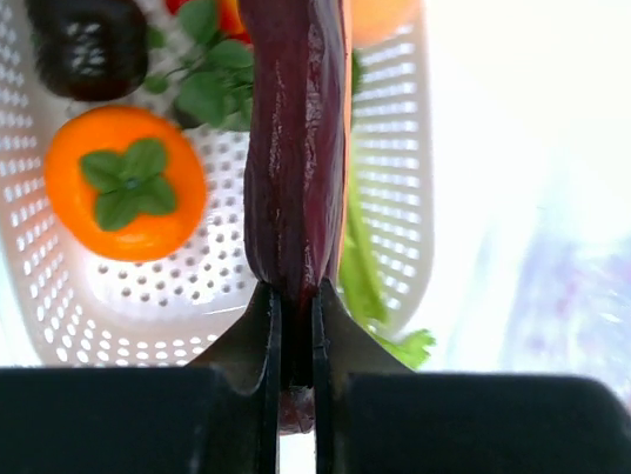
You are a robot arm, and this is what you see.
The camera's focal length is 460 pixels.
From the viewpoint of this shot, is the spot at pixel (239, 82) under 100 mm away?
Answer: Nope.
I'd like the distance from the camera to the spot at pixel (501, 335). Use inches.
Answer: 17.2
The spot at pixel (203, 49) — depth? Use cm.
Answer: 26.0
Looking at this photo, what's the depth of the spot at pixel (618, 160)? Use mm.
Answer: 469
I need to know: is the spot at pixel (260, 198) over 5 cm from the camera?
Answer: Yep.
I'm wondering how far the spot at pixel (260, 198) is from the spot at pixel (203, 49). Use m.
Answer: 0.183
